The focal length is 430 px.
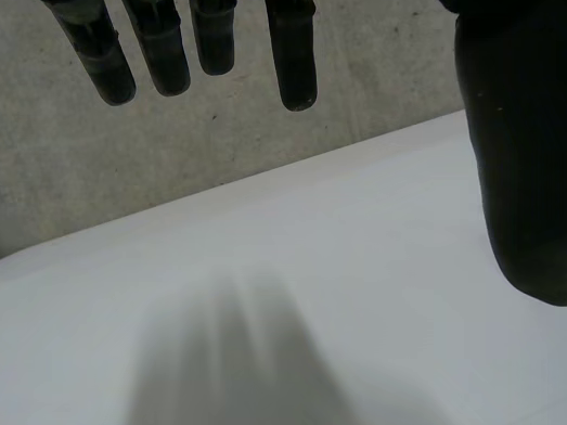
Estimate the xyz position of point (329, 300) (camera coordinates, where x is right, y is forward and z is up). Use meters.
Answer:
(0.035, 0.328, -0.068)

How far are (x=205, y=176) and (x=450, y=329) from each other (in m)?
0.40

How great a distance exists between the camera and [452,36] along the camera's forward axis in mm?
626

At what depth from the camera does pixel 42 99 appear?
1.745ft

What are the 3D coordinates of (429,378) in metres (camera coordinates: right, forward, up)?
(0.087, 0.250, -0.099)

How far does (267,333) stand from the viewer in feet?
1.01

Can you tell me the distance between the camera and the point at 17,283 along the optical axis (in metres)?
0.47

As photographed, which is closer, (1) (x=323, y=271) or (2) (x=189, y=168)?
(1) (x=323, y=271)

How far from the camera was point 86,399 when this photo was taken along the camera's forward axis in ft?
0.94

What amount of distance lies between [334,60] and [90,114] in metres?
0.34

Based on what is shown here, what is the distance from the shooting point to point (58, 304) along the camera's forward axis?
41.1cm

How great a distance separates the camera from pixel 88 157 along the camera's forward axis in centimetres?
55.7

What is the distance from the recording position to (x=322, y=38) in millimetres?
586

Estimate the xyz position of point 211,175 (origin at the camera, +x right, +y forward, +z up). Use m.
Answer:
(-0.099, 0.597, 0.052)

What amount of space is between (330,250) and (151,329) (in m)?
0.17

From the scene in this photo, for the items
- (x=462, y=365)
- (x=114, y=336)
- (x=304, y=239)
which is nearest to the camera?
(x=462, y=365)

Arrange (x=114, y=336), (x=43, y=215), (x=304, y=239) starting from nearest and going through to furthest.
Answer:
1. (x=114, y=336)
2. (x=304, y=239)
3. (x=43, y=215)

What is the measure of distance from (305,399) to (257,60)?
0.46m

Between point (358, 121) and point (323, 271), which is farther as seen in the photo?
point (358, 121)

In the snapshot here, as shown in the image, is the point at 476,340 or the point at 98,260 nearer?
the point at 476,340

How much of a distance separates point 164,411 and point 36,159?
416mm

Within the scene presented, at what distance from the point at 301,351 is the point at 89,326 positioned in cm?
19.3

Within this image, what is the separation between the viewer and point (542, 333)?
0.860 feet
